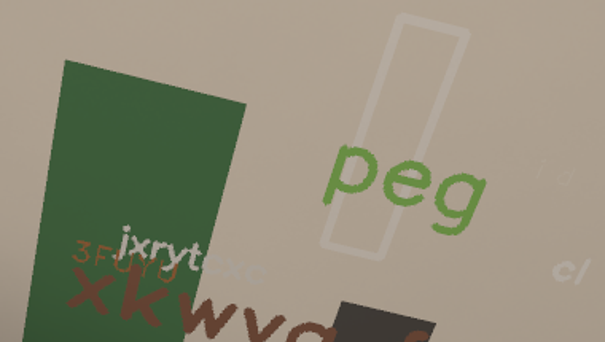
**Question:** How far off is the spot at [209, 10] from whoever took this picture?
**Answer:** 16.1 centimetres

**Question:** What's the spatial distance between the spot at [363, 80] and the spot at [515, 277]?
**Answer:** 5.3 centimetres

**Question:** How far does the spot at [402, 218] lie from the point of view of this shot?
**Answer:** 18.0 centimetres

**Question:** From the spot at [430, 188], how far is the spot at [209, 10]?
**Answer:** 5.4 centimetres

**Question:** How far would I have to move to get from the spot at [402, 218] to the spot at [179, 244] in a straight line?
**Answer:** 4.5 centimetres

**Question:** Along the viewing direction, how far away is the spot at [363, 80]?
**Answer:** 16.7 centimetres

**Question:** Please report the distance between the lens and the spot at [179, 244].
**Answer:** 18.2 centimetres

